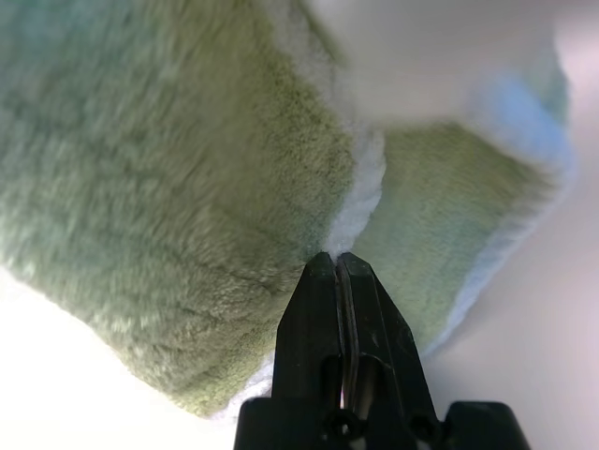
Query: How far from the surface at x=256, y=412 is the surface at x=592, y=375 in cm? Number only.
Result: 14.4
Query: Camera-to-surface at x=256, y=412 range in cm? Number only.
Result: 5.9
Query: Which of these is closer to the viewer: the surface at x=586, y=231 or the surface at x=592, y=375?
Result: surface at x=592, y=375
